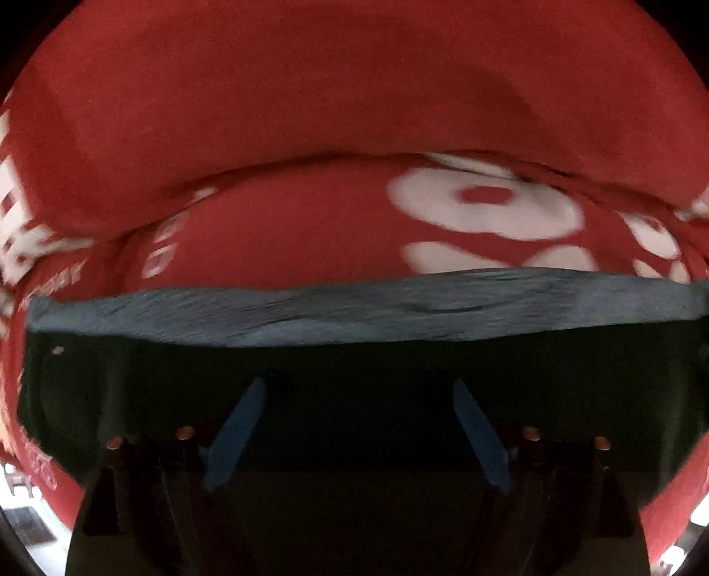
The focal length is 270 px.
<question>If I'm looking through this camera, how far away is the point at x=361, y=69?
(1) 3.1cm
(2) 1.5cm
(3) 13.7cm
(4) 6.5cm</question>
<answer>(4)</answer>
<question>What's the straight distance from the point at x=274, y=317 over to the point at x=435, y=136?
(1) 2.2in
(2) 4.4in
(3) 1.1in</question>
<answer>(2)</answer>
